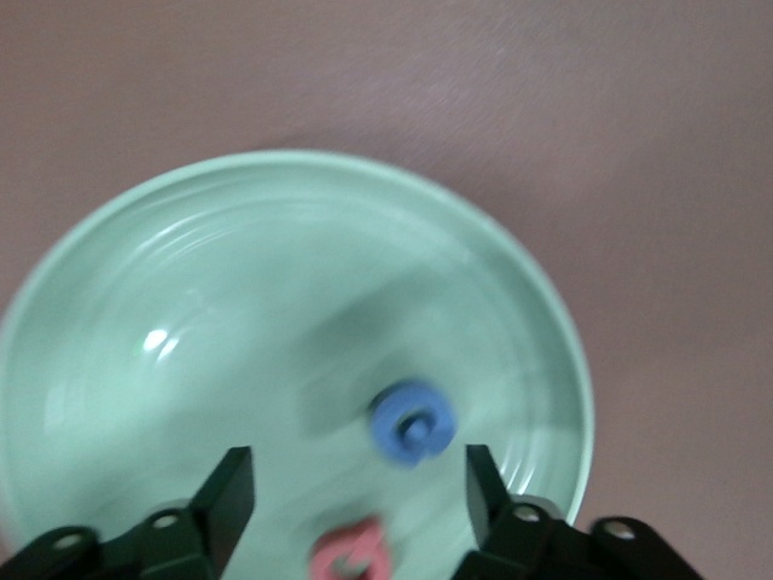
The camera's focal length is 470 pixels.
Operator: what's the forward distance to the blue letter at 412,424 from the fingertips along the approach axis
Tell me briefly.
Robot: About 9 millimeters, forward only.
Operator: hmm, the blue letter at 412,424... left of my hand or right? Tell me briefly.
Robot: Right for the blue letter at 412,424.
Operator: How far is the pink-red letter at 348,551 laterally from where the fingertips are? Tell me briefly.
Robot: For the pink-red letter at 348,551: 5 millimeters to the left.
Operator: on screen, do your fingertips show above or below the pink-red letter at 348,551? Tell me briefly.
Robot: The fingertips appear above the pink-red letter at 348,551 in the image.
